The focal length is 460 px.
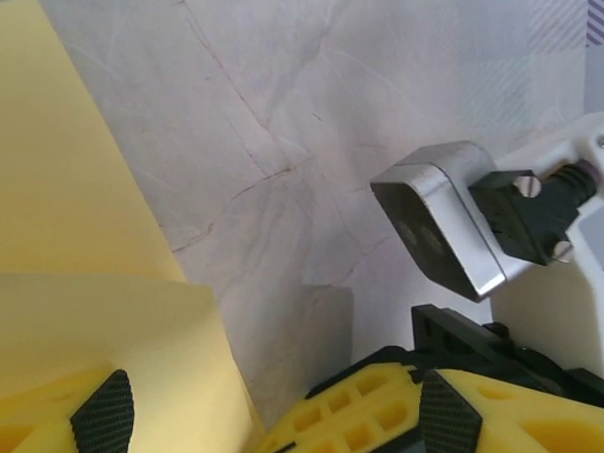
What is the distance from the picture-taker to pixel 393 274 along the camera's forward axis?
0.686 feet

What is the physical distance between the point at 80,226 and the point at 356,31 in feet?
0.406

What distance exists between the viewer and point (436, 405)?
87mm

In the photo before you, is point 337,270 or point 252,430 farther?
point 337,270

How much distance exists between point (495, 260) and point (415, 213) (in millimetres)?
25

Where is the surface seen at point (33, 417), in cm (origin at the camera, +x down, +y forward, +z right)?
(2.9, 6.8, -4.1)

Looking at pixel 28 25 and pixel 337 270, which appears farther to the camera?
pixel 337 270

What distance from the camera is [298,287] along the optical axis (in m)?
0.158

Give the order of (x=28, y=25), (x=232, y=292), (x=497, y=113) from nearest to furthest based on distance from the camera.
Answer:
(x=28, y=25)
(x=232, y=292)
(x=497, y=113)

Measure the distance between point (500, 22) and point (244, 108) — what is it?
229 mm

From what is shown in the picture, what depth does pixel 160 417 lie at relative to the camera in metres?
0.117

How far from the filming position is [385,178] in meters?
0.147

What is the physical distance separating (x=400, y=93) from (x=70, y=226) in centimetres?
15.1

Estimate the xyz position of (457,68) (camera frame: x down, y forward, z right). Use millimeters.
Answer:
(-82, 244, 81)

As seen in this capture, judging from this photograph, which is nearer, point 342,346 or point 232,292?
point 232,292

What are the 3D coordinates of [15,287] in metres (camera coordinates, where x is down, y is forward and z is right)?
(0.012, 0.089, -0.057)

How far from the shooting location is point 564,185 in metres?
0.112

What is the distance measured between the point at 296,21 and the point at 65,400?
0.124 m

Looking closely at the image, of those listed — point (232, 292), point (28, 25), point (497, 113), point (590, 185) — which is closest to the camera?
point (28, 25)

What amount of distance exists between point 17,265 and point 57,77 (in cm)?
3.9

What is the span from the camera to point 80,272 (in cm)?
9.8

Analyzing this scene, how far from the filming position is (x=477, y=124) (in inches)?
10.68

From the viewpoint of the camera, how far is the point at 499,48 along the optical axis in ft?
0.955
